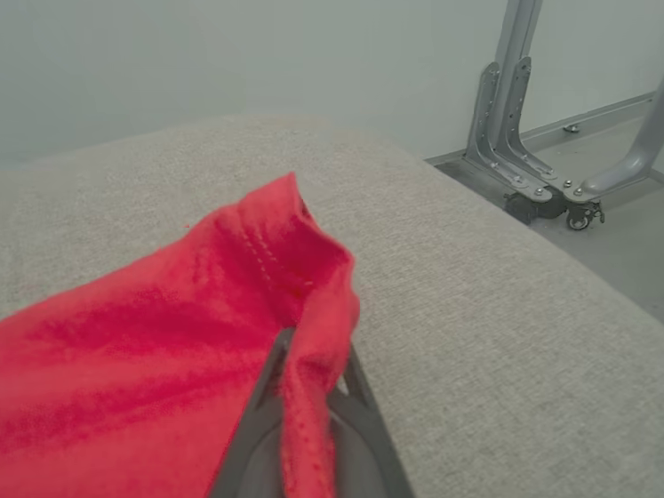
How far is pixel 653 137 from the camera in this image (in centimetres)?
81.3

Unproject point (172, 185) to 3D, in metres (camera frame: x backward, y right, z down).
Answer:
(-0.257, -0.093, -0.037)

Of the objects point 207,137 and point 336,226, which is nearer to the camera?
point 336,226

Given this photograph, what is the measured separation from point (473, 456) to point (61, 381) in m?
0.130

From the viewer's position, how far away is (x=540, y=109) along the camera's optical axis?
94.1 centimetres

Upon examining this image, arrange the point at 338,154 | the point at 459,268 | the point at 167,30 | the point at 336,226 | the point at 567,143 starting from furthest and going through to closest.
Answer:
the point at 567,143
the point at 167,30
the point at 338,154
the point at 336,226
the point at 459,268

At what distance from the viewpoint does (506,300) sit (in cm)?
18.4

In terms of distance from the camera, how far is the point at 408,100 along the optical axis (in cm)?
79.2

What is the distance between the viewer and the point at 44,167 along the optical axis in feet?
0.924

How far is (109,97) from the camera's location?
571mm

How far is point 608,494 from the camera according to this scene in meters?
0.122

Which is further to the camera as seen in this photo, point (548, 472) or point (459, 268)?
point (459, 268)

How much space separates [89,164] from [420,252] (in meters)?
0.219

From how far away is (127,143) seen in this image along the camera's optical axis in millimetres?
311

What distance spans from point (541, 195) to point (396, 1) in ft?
1.389

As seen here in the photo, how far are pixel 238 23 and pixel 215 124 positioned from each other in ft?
1.086

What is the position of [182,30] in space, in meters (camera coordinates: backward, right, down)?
(-0.572, -0.188, -0.273)

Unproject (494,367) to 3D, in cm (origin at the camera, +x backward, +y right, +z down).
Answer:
(-15.6, 5.7, 4.2)

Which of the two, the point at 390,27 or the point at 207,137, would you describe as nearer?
the point at 207,137

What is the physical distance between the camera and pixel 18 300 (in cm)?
17.5

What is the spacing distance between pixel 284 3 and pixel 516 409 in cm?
61.5

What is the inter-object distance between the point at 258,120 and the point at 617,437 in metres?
0.299

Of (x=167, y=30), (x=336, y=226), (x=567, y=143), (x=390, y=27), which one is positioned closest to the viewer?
(x=336, y=226)
